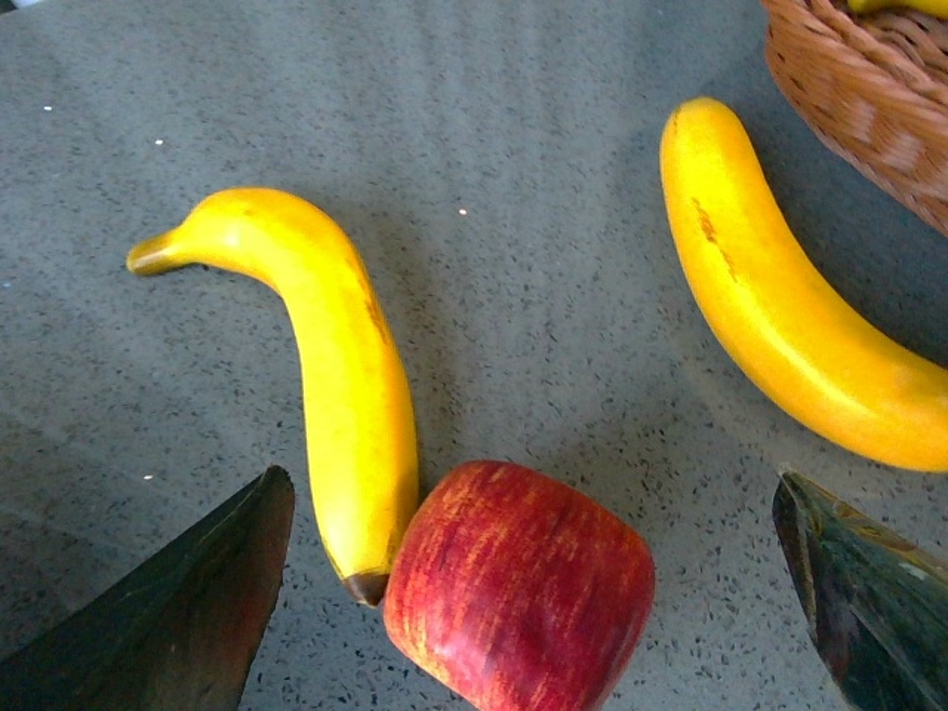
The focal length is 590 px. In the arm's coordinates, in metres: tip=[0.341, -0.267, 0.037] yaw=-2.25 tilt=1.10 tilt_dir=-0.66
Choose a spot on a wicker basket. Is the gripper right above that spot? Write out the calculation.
Wicker basket: at (864, 80)
Going straight down, the gripper lands at: (514, 552)
Gap right in the image ≈ 0.137 m
Gap up in the image ≈ 0.175 m
Image right, in the arm's axes = (cos(yaw), sin(yaw)) = (cos(-2.25), sin(-2.25)) = (-0.628, -0.778)
Image up, in the arm's axes = (-sin(yaw), cos(yaw)) = (0.778, -0.628)
Move = gap right · image right + gap up · image up = 0.137 · (-0.628, -0.778) + 0.175 · (0.778, -0.628) = (0.050, -0.216) m
Goal = tip + move = (0.341, -0.267) + (0.050, -0.216) = (0.391, -0.483) m
Length of the move = √(0.050² + (-0.216)²) = 0.222 m
Lined up (within 0.02 m)? 0.222 ≥ 0.02, so no
